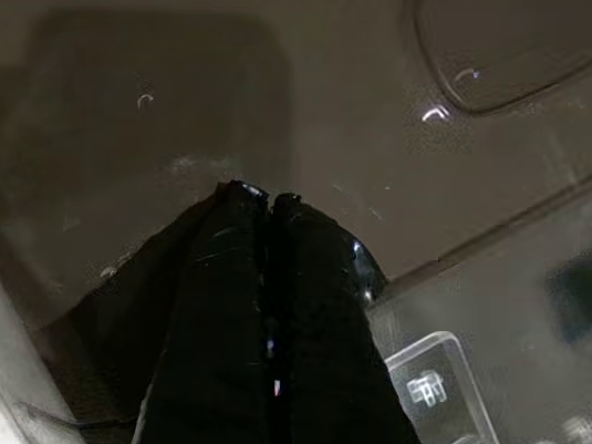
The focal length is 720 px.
Q1. If I'm looking through this camera, how far away is the spot at pixel (106,255) in cm? Digits only.
A1. 13.4

Q2. Camera-to-spot at pixel (393,321) range in cm? Digits only.
A2. 15.3

Q3. Work out how far the spot at pixel (297,117) is from the camera's viewpoint. [cm] Digits only.
A3. 15.5

Q4. camera to the spot at pixel (348,152) longer than camera to the spot at pixel (76,277)? Answer yes or no.
A4. yes

Q5. Can you tell if the spot at pixel (60,236) is closer to the camera than the spot at pixel (488,128)? Answer yes or no.
A5. yes

Q6. What is the direct line distance between the spot at pixel (348,152) and the spot at pixel (488,128) in cm? Digits only.
A6. 3.5

Q7. How far off is the spot at pixel (76,277) from the spot at pixel (60,236) in cm? Digits only.
A7. 0.9

